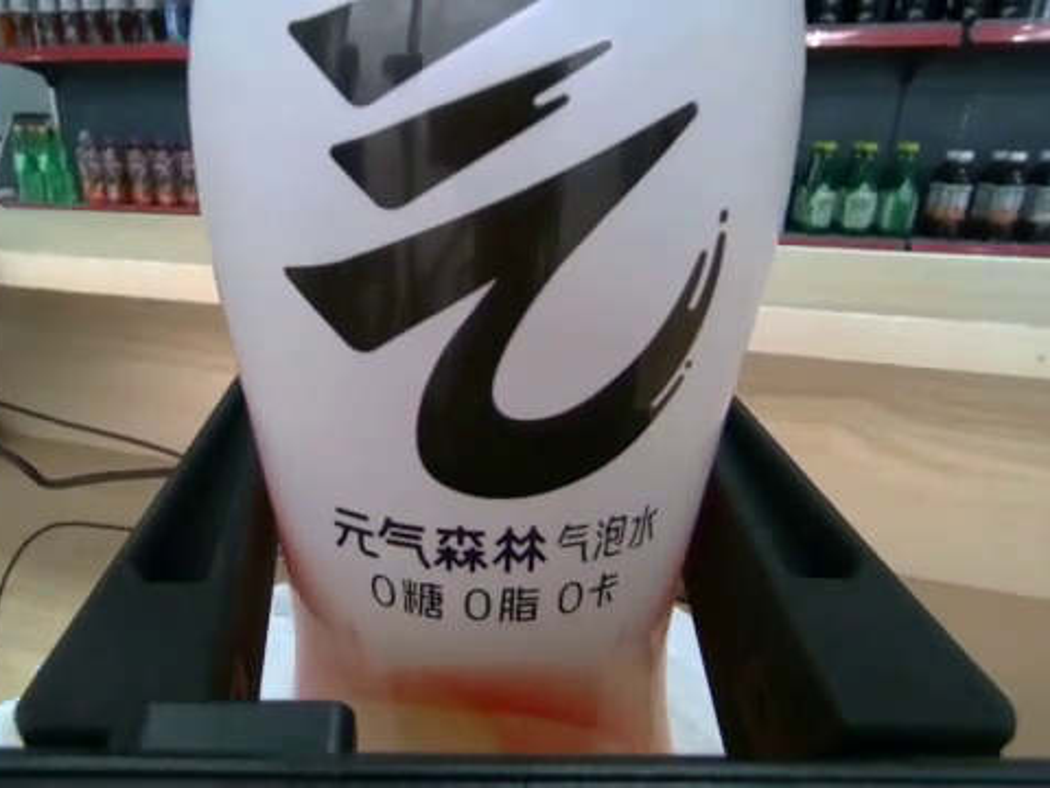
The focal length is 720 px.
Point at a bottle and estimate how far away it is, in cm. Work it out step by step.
Position in the image: (856, 211)
Endpoints: (853, 232), (871, 142)
Size in pixels = √((871 − 853)² + (232 − 142)²) = 92 px
True size ≈ 19.6 cm
Distance from the camera = focal length × true size / size in pixels = 720 × 19.6 / 92 = 153.4 cm
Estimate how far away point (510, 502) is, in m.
0.074
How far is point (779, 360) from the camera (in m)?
0.392
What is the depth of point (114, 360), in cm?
51.7
